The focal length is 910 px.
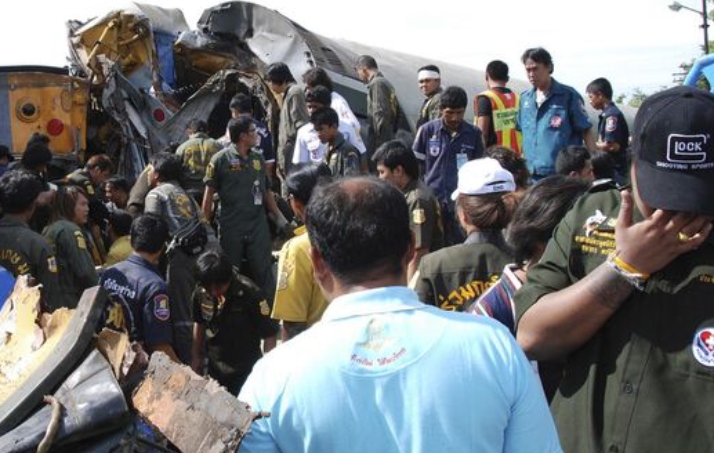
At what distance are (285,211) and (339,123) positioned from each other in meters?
1.79

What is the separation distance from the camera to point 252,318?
16.5 ft

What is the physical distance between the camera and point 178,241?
5905 millimetres

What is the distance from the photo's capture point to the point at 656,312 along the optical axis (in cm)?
198

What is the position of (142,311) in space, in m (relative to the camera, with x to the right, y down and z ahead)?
(-1.14, 0.45, 4.79)

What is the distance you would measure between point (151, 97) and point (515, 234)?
8.50 m

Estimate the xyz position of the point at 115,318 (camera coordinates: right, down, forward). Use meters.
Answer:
(-1.25, 0.48, 4.67)

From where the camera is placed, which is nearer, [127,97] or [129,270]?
[129,270]

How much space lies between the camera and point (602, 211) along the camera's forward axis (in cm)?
215

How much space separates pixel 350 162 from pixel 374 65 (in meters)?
2.36

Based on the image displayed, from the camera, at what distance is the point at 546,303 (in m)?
2.09

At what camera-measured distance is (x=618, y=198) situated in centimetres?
216

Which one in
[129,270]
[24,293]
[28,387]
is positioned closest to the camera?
[28,387]

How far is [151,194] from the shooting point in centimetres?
686

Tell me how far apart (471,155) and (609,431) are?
490 cm

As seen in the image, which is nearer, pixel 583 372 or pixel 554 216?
pixel 583 372

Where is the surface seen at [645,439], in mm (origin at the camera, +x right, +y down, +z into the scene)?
(613, 453, 1958)

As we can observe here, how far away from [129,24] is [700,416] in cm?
989

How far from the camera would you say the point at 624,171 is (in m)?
7.59

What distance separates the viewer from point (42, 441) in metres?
1.92

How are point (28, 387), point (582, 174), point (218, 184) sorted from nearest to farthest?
point (28, 387), point (582, 174), point (218, 184)

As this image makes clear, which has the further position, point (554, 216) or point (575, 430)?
point (554, 216)

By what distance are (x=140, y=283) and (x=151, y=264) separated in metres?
0.18
